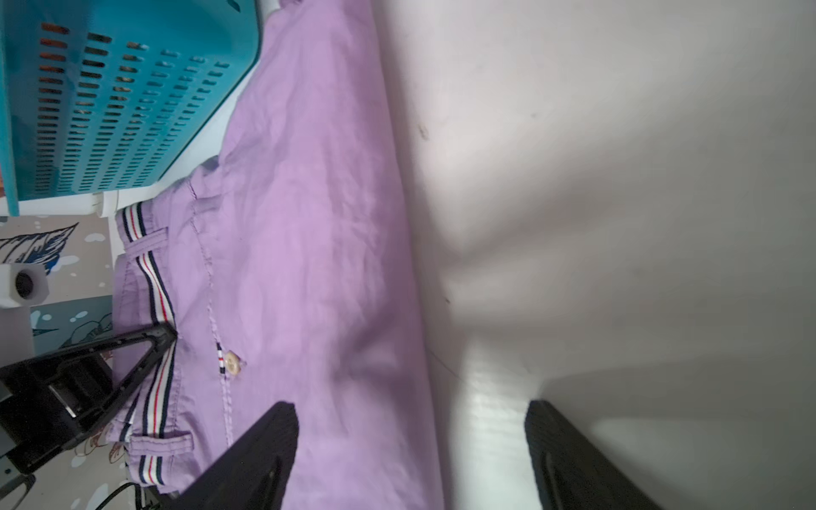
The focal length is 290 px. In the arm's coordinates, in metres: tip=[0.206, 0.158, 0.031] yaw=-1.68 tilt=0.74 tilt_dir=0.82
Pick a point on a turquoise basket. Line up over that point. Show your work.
Turquoise basket: at (120, 73)
Where the gripper would land: (447, 384)
Offset right in the image: about -0.165 m
Offset up in the image: about 0.138 m
Image right, in the arm's axes = (cos(yaw), sin(yaw)) = (cos(-1.68), sin(-1.68)) = (-0.109, -0.994)
Image up, in the arm's axes = (-sin(yaw), cos(yaw)) = (0.994, -0.109)
Move = offset right * image right + offset up * image up = -0.165 * (-0.109, -0.994) + 0.138 * (0.994, -0.109) = (0.155, 0.149) m
Target = tip + move = (0.206, 0.158) + (0.155, 0.149) = (0.361, 0.307) m
Length of the move = sqrt(0.155^2 + 0.149^2) = 0.215 m
Lined up before the move (within 0.02 m)? 0.215 >= 0.02, so no
